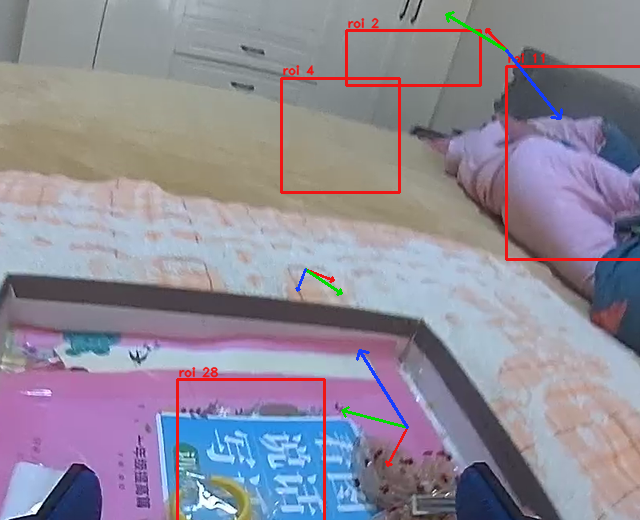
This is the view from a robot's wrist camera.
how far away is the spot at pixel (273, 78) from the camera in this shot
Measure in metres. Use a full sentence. From the lens, the spot at pixel (273, 78) is about 2.55 meters away.
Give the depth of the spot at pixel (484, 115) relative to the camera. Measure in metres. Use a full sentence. The camera is separated from the spot at pixel (484, 115) by 2.54 meters.
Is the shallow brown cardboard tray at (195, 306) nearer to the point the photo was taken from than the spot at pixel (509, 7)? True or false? True
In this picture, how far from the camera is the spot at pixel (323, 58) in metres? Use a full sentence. Along the camera's viewing axis, the spot at pixel (323, 58) is 2.58 meters out.
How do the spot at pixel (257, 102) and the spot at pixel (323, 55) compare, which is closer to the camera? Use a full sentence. Looking at the spot at pixel (257, 102) and the spot at pixel (323, 55), what sits nearer the lens is the spot at pixel (257, 102).
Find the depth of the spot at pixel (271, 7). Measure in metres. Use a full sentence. The camera depth at the spot at pixel (271, 7) is 2.36 meters.
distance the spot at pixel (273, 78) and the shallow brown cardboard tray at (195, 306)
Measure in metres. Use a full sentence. The distance of the spot at pixel (273, 78) from the shallow brown cardboard tray at (195, 306) is about 2.46 meters.
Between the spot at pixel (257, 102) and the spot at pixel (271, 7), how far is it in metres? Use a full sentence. The distance from the spot at pixel (271, 7) to the spot at pixel (257, 102) is 1.23 meters.
